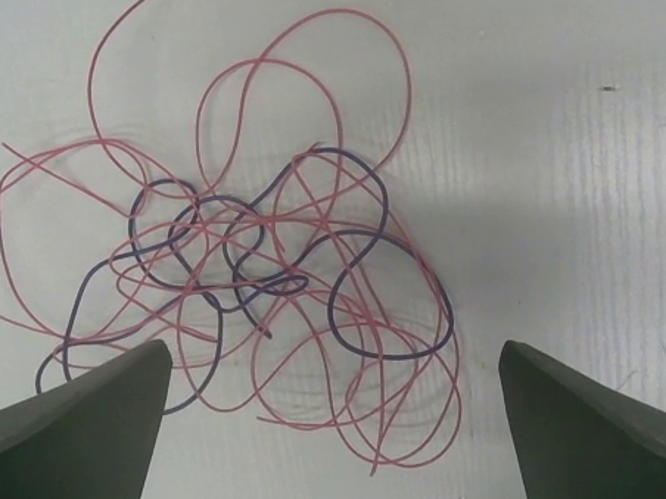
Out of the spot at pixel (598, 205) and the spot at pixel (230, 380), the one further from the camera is the spot at pixel (230, 380).
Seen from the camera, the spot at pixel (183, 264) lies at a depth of 10.3 inches.
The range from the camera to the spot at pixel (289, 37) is 9.3 inches.
